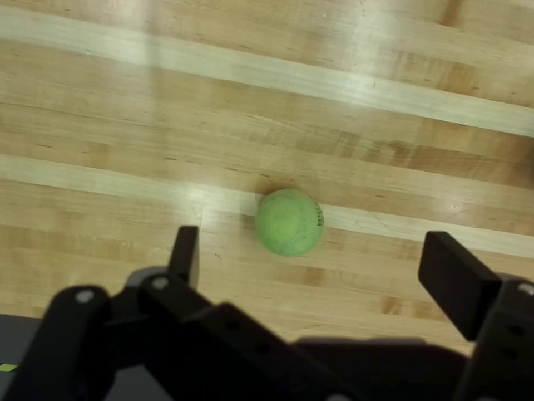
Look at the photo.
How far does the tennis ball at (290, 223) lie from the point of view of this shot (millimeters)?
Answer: 364 mm
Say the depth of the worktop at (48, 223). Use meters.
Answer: 0.42 m
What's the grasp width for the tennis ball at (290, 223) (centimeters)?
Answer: 6 cm
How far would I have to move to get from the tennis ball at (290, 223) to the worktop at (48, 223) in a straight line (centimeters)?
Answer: 25 cm
